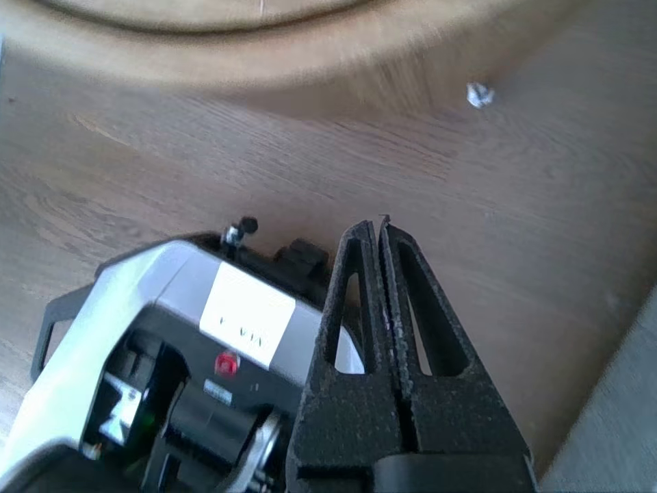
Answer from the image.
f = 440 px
- which is nearer, the spot at (599,44) or the spot at (193,449)
Options: the spot at (193,449) | the spot at (599,44)
- the spot at (599,44)
- What's the z-distance of the floor @ (512,206) from the camera?
Options: 68 cm | 119 cm
- 68 cm
- Tell me how far into the scene the spot at (604,202) sits, measured from the camera.
Options: 112 cm | 64 cm | 37 cm
- 64 cm
